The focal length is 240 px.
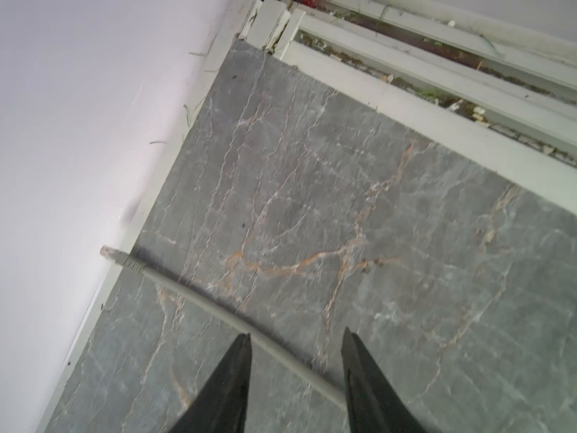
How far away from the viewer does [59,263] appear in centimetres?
20.7

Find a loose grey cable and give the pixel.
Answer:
(216,309)

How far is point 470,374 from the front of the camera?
110mm

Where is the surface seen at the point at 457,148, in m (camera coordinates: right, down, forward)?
(0.083, -0.031, 0.115)

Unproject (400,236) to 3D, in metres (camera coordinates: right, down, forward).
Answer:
(0.058, 0.009, 0.123)

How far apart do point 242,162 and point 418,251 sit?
11.8cm

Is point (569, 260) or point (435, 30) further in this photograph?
point (435, 30)

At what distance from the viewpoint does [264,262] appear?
0.156 m

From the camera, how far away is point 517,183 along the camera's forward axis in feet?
0.343

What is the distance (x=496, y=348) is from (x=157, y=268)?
0.215m

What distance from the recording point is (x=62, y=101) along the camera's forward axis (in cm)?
15.4

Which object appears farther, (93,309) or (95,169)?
(93,309)

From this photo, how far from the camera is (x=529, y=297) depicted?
0.102 meters

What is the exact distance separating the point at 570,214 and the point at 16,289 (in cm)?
34.3

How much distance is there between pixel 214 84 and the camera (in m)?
0.178

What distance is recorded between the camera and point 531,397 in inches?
3.99

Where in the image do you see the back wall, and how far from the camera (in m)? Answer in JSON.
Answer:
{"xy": [40, 149], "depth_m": 0.159}

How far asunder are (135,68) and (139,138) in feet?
0.158

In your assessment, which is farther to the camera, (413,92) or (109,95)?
(109,95)
